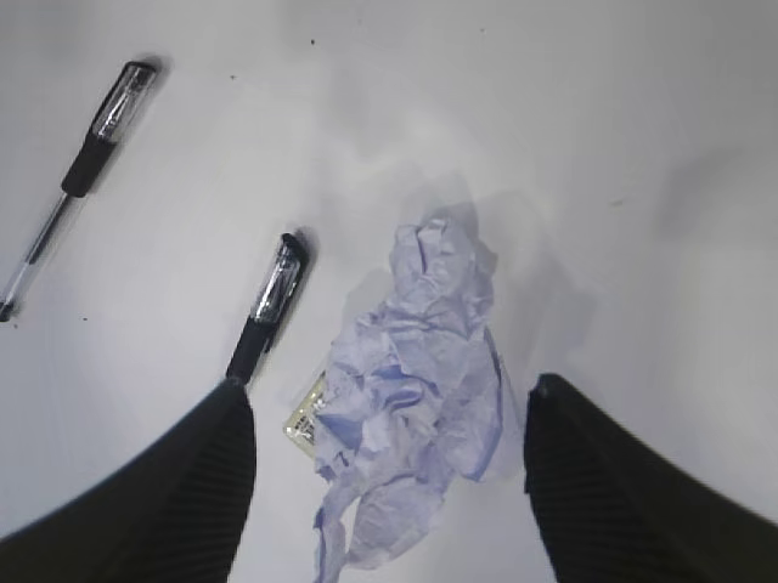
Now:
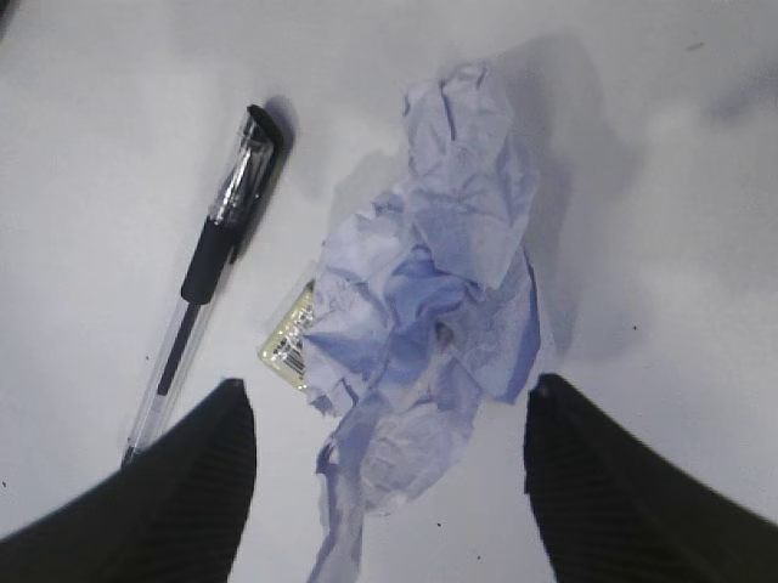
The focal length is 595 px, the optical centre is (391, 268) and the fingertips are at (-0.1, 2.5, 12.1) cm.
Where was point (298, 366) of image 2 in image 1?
[312, 439]
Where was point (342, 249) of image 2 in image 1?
[346, 348]
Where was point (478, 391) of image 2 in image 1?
[450, 470]
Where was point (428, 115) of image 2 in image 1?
[406, 254]
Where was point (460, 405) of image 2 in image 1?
[434, 480]
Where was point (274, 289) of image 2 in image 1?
[298, 374]
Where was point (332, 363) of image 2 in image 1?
[333, 440]
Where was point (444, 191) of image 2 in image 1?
[412, 312]
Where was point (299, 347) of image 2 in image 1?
[314, 424]
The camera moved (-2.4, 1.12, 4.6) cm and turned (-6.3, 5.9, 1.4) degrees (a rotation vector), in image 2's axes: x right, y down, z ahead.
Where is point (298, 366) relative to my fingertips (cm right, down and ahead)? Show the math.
Same point in image 1: (312, 439)
Lens distortion: small
Without the rotation = (312, 439) rotated by (6.3, -5.9, -1.4) degrees = (255, 375)
Shift in x = 255 − 298 = -43 px
Pixels from centre = 255 − 391 = -136 px
Depth = (focal length × move right − pixels from centre × move ahead) ÷ shift = (595 × (-2.4) − (-136) × 4.6) ÷ (-43) = (-1428 − (-625.6)) ÷ (-43) = -802.4 ÷ (-43) = 18.7 cm
Right of the camera = (x − centre x) × depth ÷ focal length = (298 − 391) × 18.7 ÷ 595 = -2.9 cm
Down from the camera = (y − centre y) × depth ÷ focal length = (366 − 268) × 18.7 ÷ 595 = 3.1 cm
From the fingertips = (right, down, depth) − fingertips = (-2.9, 3.1, 18.7) − (-0.1, 2.5, 12.1) = (-2.8, 0.6, 6.6) cm
Between the fingers? no
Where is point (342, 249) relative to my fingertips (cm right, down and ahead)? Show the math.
Same point in image 1: (346, 348)
Lens distortion: small
Without the rotation = (346, 348) rotated by (6.3, -5.9, -1.4) degrees = (285, 284)
Shift in x = 285 − 342 = -57 px
Pixels from centre = 285 − 391 = -106 px
Depth = (focal length × move right − pixels from centre × move ahead) ÷ shift = (595 × (-2.4) − (-106) × 4.6) ÷ (-57) = (-1428 − (-487.6)) ÷ (-57) = -940.4 ÷ (-57) = 16.5 cm
Right of the camera = (x − centre x) × depth ÷ focal length = (342 − 391) × 16.5 ÷ 595 = -1.4 cm
Down from the camera = (y − centre y) × depth ÷ focal length = (249 − 268) × 16.5 ÷ 595 = -0.5 cm
From the fingertips = (right, down, depth) − fingertips = (-1.4, -0.5, 16.5) − (-0.1, 2.5, 12.1) = (-1.3, -3.0, 4.4) cm
Between the fingers? no
